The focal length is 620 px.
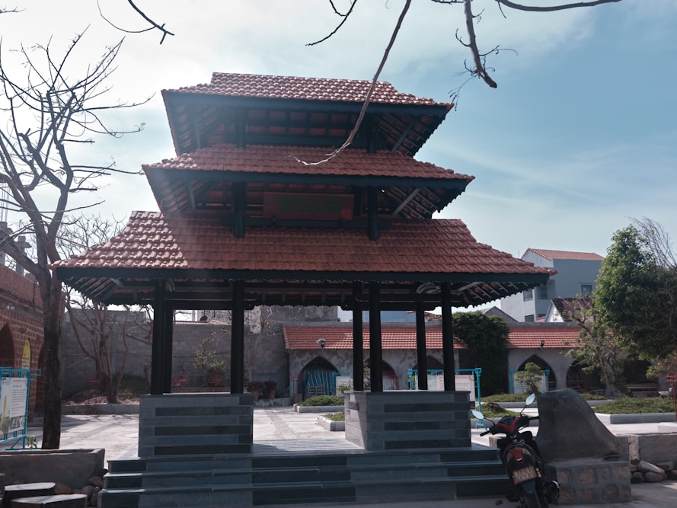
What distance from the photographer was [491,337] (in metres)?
30.8

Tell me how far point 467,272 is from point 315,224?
2.58 metres

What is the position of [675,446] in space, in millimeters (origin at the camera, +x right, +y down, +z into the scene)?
(5435, 3105, 10042)

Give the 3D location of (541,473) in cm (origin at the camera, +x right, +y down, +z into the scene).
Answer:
(238, 257, 728)

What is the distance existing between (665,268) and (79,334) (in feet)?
82.5

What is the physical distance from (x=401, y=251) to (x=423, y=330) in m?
2.27

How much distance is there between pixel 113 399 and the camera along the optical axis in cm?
2590

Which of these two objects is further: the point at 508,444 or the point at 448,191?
the point at 448,191

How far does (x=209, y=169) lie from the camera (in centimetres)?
909

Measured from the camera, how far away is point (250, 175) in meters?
9.21

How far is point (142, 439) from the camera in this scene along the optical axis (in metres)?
8.20

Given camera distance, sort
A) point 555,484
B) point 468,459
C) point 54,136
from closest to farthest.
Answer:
point 555,484
point 468,459
point 54,136

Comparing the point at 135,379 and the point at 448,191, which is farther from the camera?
the point at 135,379

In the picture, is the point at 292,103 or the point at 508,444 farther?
the point at 292,103

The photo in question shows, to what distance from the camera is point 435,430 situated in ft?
29.4

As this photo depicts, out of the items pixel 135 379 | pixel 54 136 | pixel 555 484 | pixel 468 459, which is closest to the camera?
pixel 555 484

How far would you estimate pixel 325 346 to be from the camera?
2976cm

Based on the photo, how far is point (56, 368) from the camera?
10.7 meters

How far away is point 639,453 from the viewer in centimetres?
982

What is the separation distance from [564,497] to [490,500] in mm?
938

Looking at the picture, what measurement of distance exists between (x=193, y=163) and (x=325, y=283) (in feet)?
10.8

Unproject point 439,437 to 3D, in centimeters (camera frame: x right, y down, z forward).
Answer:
(147, 266, 895)

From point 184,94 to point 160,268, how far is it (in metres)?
3.02
